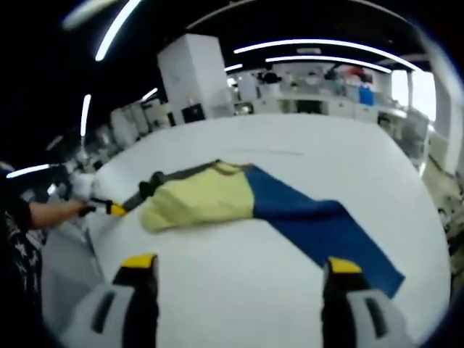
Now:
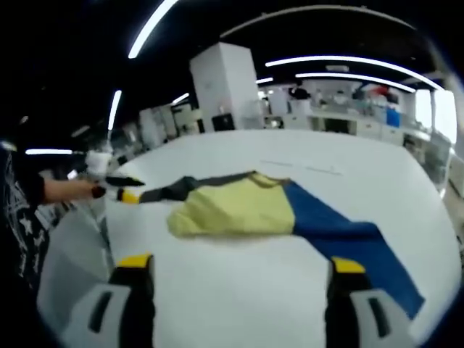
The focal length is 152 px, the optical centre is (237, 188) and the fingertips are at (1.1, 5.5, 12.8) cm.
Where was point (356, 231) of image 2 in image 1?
[319, 210]
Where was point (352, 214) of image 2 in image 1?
[315, 193]
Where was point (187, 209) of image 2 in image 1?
[154, 206]
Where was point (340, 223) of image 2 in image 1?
[301, 203]
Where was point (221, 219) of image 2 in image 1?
[185, 210]
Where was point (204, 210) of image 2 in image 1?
[170, 205]
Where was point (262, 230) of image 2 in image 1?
[225, 217]
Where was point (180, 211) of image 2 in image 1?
[149, 208]
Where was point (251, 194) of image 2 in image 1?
[214, 183]
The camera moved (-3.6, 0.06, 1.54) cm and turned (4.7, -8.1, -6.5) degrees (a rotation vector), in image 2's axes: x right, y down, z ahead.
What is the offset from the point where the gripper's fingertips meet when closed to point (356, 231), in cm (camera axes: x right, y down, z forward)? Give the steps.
In image 1: (319, 210)
Lens distortion: too large to triangulate
Depth ≈ 19.5 cm
Right of the camera ≈ 20.2 cm
Down from the camera ≈ 7.4 cm
Offset = (right, down, depth) − fingertips = (20.2, 7.4, 19.5) − (1.1, 5.5, 12.8) = (19.1, 1.9, 6.7) cm
Would the fingertips close on that exact spot? no
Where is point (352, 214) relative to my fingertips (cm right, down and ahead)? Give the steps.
In image 1: (315, 193)
Lens distortion: too large to triangulate
Depth ≈ 24.6 cm
Right of the camera ≈ 23.7 cm
Down from the camera ≈ 5.5 cm
Offset = (right, down, depth) − fingertips = (23.7, 5.5, 24.6) − (1.1, 5.5, 12.8) = (22.6, 0.0, 11.8) cm
Would the fingertips close on that exact spot? no
